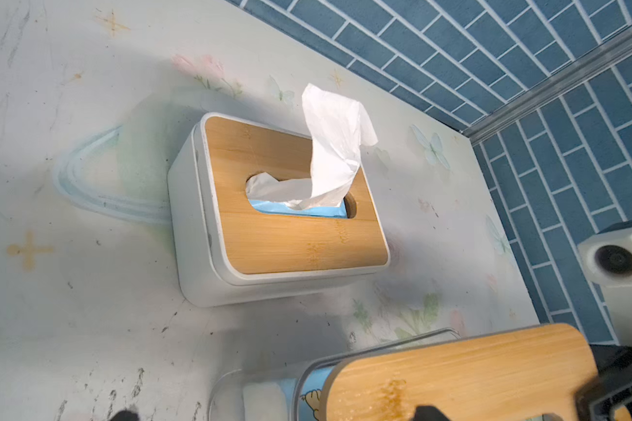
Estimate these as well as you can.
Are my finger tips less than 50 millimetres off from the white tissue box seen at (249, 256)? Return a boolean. false
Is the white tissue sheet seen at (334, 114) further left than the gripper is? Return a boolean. false
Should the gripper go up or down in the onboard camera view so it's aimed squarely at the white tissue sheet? up
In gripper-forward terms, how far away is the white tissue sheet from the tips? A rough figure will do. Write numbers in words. one hundred forty-six millimetres
